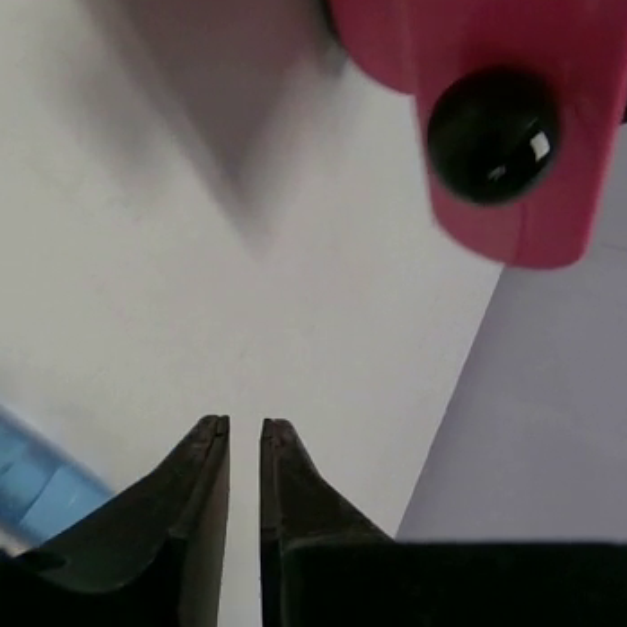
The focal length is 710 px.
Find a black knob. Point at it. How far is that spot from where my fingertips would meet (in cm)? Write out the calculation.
Where the fingertips would meet: pixel (244, 433), depth ~ 14.9 cm
Black knob: pixel (493, 126), depth ~ 15.0 cm
Forward = object depth - fingertip depth = 15.0 - 14.9 = 0.1 cm
Right of the fingertips ~ 5.3 cm
Down from the fingertips ~ -6.5 cm
Straight-line distance = sqrt(forward**2 + right**2 + down**2) = sqrt(0.1**2 + 5.3**2 + (-6.5)**2) = 8.4 cm
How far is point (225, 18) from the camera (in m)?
0.215
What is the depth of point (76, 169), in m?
0.181
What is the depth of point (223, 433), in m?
0.136
